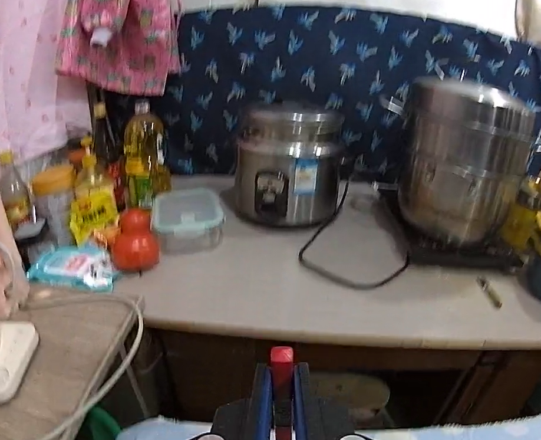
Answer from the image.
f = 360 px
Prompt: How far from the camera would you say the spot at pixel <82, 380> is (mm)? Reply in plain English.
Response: The camera is separated from the spot at pixel <82, 380> by 382 mm.

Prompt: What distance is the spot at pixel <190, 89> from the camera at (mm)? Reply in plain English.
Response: Looking through the camera, the spot at pixel <190, 89> is about 980 mm away.

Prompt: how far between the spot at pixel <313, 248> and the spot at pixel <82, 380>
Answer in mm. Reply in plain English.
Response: The real-world distance between the spot at pixel <313, 248> and the spot at pixel <82, 380> is approximately 506 mm.

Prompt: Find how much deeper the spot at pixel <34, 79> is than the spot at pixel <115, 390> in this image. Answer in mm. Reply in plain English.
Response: In this image, the spot at pixel <34, 79> is behind the spot at pixel <115, 390> by roughly 115 mm.

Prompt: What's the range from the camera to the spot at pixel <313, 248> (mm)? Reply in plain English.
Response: The distance from the camera to the spot at pixel <313, 248> is 741 mm.

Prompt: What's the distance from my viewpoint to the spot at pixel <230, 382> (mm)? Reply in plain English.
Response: Measured from the camera, the spot at pixel <230, 382> is 756 mm away.

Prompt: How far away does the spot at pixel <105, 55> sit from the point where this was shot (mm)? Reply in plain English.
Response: The scene depth at the spot at pixel <105, 55> is 808 mm.

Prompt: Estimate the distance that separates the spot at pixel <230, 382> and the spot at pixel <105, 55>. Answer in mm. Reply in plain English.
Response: The distance separating the spot at pixel <230, 382> and the spot at pixel <105, 55> is roughly 872 mm.

